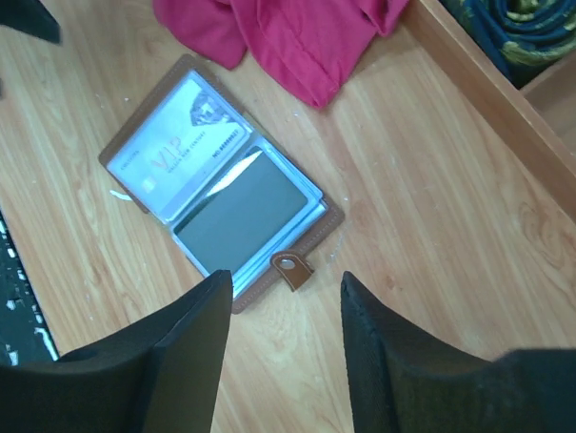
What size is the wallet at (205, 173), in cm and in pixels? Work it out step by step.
True span ~ 17.1 cm
Endpoints: (139, 104), (306, 280)
Span in the image = sqrt((306 - 139)**2 + (280 - 104)**2) = 243 px
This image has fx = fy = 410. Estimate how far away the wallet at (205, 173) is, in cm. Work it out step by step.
Distance from the camera = focal length * true span / span in the image = 410 * 17.1 / 243 = 28.9 cm
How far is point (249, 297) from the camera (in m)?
0.29
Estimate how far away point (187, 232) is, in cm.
28.7
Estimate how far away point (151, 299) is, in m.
0.31
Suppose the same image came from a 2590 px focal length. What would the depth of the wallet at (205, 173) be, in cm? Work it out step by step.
Distance from the camera = focal length * true span / span in the image = 2590 * 17.1 / 243 = 182.3 cm
